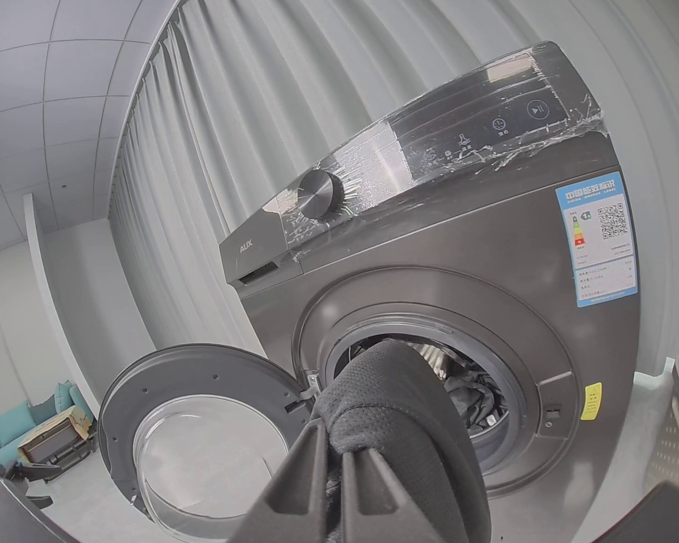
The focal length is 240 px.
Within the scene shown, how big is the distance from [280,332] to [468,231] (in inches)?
13.88

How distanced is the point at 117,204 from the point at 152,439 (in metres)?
3.92

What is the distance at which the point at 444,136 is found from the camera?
0.20m

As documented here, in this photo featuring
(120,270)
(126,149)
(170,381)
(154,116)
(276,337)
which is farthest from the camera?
(120,270)

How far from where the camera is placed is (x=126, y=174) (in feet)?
6.93

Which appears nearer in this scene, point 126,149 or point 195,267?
point 195,267

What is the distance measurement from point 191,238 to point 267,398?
1.48 meters

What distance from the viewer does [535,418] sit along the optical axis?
21.6 cm

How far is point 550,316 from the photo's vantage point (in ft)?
0.62

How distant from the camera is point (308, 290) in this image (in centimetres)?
35.4

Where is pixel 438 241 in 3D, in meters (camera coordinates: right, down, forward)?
(0.100, -0.031, 0.234)

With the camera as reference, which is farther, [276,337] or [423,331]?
[276,337]

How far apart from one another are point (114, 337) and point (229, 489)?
3988mm

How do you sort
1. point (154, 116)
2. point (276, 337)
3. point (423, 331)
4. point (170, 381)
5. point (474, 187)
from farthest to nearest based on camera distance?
point (154, 116) → point (276, 337) → point (170, 381) → point (423, 331) → point (474, 187)

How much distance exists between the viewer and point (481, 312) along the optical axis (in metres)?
0.23

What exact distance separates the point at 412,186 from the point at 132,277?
4.17 metres

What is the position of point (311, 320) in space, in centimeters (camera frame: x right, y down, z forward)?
(-4.6, 7.9, 38.3)

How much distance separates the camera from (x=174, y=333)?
7.471 ft

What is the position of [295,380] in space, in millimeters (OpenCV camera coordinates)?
(-83, 209, 426)

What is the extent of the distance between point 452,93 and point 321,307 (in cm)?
31.4

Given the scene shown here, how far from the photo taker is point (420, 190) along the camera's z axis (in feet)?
0.73

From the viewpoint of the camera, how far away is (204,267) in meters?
1.47

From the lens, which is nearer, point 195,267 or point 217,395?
point 217,395
